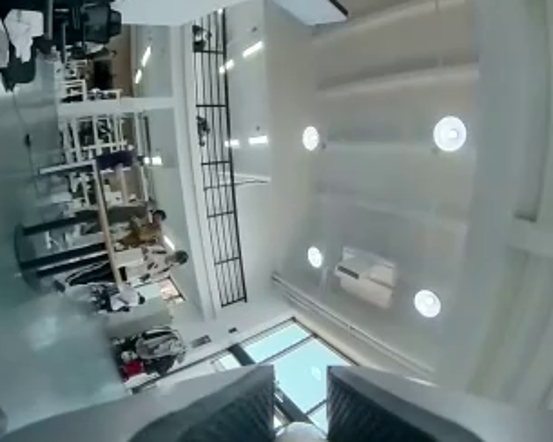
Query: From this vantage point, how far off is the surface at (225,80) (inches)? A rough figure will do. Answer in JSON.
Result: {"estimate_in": 253}
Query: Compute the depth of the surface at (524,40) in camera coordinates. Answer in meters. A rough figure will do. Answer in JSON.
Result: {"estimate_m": 0.93}
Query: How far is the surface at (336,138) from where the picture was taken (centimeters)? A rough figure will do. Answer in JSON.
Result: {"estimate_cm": 686}
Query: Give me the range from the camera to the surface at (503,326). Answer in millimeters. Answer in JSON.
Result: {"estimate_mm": 1425}
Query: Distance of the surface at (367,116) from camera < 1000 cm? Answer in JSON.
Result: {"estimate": true}
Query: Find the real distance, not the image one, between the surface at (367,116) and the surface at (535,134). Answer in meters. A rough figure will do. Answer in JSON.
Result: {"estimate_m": 5.36}
